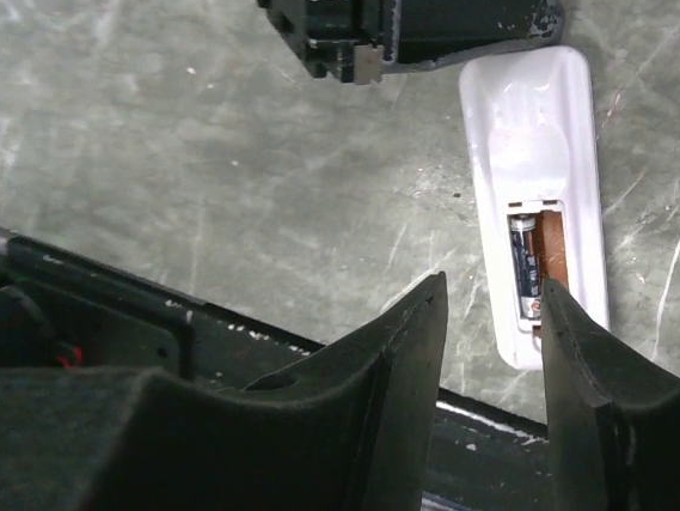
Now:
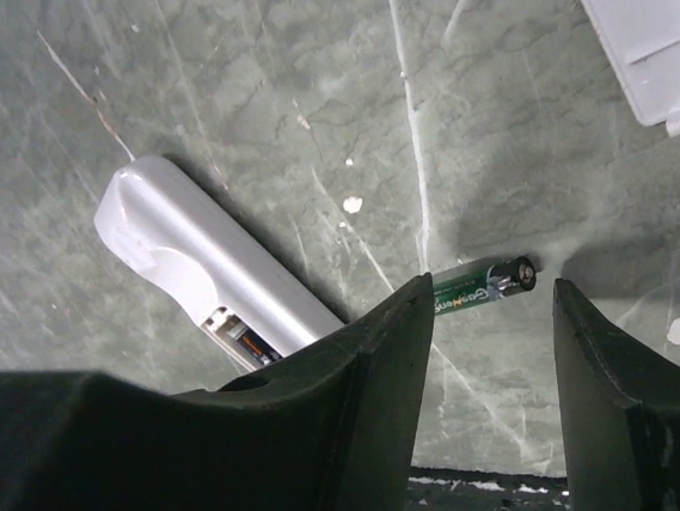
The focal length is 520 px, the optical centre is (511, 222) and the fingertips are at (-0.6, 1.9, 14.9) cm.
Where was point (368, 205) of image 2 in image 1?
out of view
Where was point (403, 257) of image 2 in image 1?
out of view
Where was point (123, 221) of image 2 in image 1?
[543, 88]
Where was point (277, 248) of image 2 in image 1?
[601, 180]
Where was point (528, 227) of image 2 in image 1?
out of view
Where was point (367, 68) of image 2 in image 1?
out of view
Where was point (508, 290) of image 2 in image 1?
out of view
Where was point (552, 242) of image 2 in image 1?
out of view
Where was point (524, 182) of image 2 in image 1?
out of view
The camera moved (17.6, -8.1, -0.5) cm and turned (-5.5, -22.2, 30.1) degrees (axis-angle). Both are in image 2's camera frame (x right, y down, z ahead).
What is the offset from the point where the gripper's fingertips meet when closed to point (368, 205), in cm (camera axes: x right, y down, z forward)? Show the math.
Match in image 1: out of view, so can't triangulate
Estimated depth ≈ 16.0 cm
Right of the camera = (x − centre x) × depth / focal length = (368 − 511) × 16.0 / 520 = -4.4 cm
Down from the camera = (y − centre y) × depth / focal length = (205 − 222) × 16.0 / 520 = -0.5 cm
From the fingertips = (right, down, depth) − fingertips = (-4.4, -0.5, 16.0) − (-0.6, 1.9, 14.9) = (-3.8, -2.4, 1.1) cm
If I closed now, would that point be between the fingertips? no
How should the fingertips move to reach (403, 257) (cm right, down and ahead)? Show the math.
Match in image 1: out of view, so can't triangulate
Estimated depth ≈ 16.8 cm
Right of the camera = (x − centre x) × depth / focal length = (403 − 511) × 16.8 / 520 = -3.5 cm
Down from the camera = (y − centre y) × depth / focal length = (257 − 222) × 16.8 / 520 = 1.1 cm
From the fingertips = (right, down, depth) − fingertips = (-3.5, 1.1, 16.8) − (-0.6, 1.9, 14.9) = (-2.9, -0.8, 1.9) cm
If I closed now, would that point be between the fingertips? no
